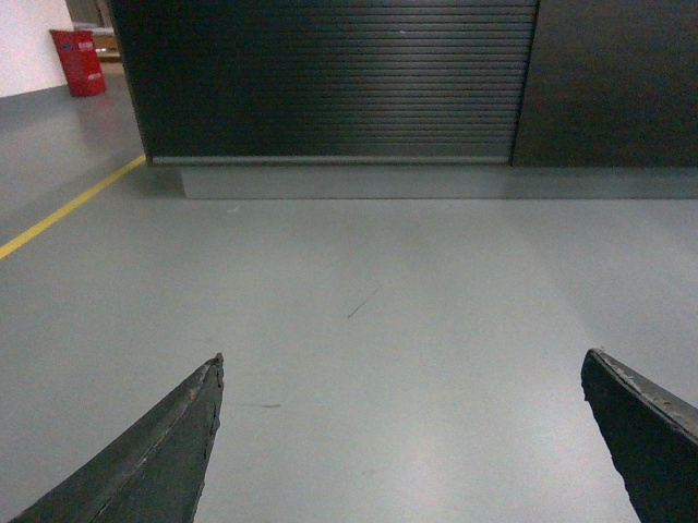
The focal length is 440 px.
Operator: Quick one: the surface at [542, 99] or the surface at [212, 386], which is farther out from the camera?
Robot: The surface at [542, 99]
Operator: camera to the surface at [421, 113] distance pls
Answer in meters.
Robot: 1.51 m
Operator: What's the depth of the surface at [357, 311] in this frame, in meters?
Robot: 1.10 m
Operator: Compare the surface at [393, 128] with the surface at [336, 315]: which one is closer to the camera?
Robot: The surface at [336, 315]
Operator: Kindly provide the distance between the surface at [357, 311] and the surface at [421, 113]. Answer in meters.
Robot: 0.79 m
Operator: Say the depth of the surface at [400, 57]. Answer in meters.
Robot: 1.43 m
